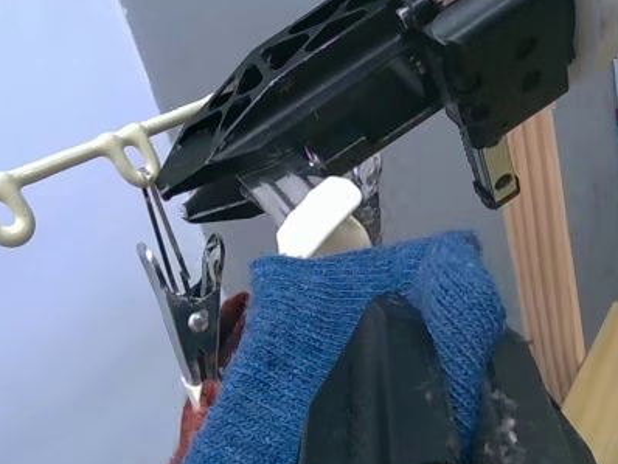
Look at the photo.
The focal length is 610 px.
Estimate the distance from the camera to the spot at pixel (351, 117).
13.6 centimeters

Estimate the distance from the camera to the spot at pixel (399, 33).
13.1 centimeters

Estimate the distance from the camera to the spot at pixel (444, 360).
7.3 centimeters

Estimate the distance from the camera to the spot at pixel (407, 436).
6.0 centimeters

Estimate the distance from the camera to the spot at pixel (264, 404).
9.6 centimeters

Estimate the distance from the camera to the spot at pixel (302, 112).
13.1 centimeters

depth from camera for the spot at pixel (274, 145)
13.2 centimeters

